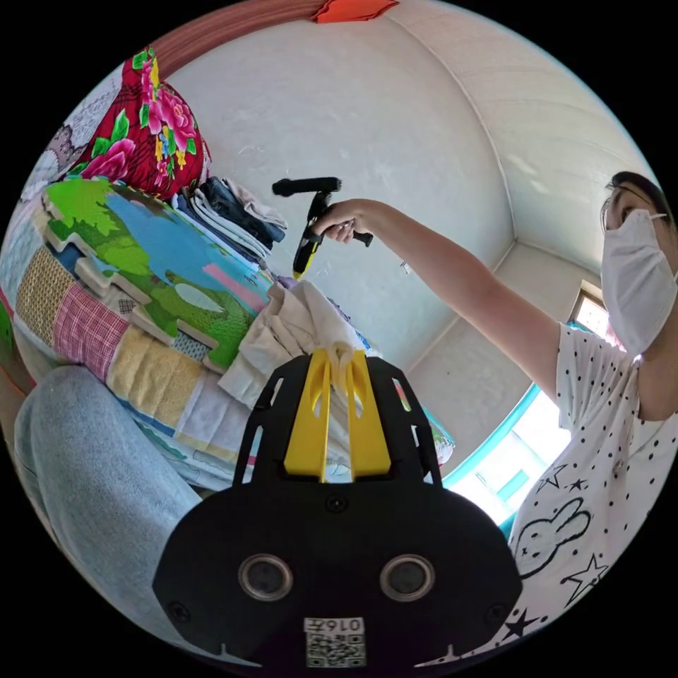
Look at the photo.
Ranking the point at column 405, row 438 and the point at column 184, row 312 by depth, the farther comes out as the point at column 184, row 312.
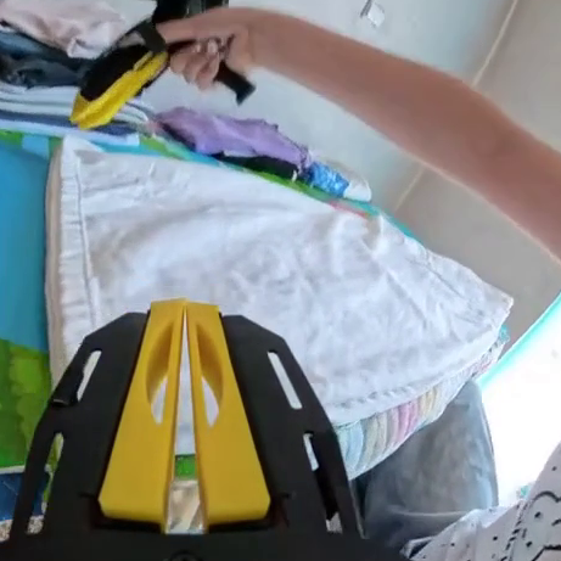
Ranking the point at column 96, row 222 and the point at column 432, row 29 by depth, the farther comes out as the point at column 432, row 29.
